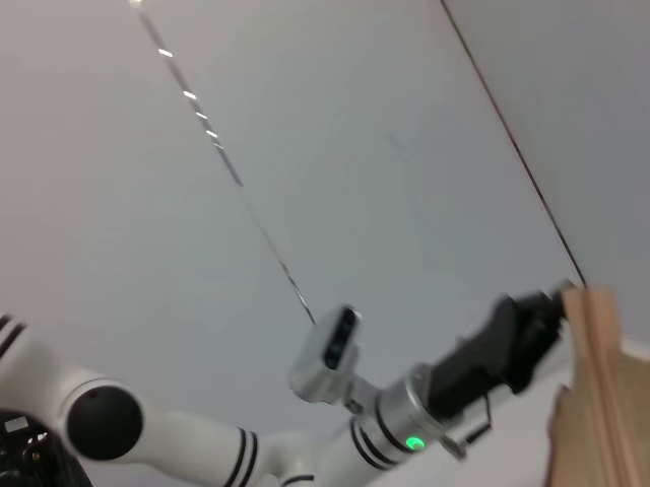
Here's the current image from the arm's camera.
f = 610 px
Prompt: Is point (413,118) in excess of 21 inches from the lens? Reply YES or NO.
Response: YES

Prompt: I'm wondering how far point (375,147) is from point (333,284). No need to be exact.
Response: roughly 22 centimetres

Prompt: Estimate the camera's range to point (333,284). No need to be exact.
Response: roughly 92 centimetres

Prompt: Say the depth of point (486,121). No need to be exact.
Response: roughly 95 centimetres

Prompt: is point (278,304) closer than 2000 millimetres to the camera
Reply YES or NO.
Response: YES

